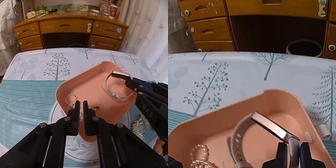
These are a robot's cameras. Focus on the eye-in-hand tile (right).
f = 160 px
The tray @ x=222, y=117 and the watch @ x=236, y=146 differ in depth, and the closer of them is the watch.
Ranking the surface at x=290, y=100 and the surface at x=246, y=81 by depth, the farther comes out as the surface at x=246, y=81.
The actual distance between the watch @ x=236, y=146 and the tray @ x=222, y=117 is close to 7 centimeters.
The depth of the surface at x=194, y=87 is 30 centimeters.
